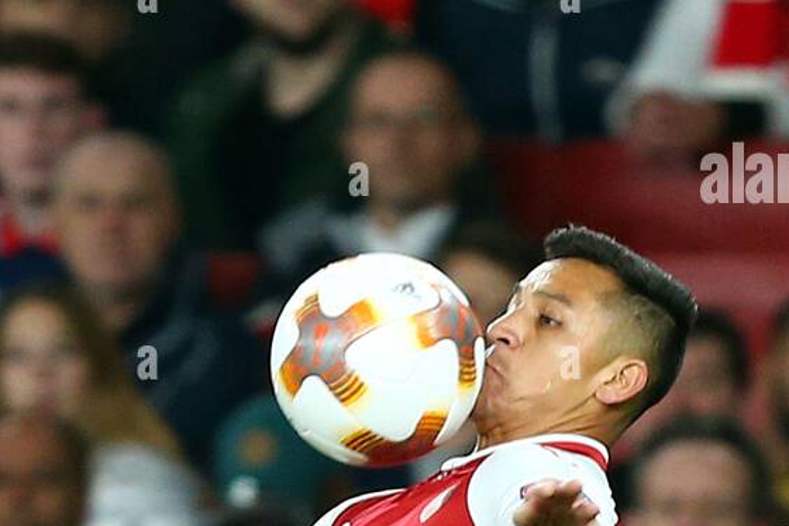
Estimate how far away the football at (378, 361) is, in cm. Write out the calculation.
Opposite edges: (375, 253), (375, 469)
Real size ≈ 29.7 cm
Size in pixels = 469 − 253 = 216 px
Focal length ≈ 6670 px
Depth = focal length × real size / size in pixels = 6670 × 29.7 / 216 = 917.1 cm
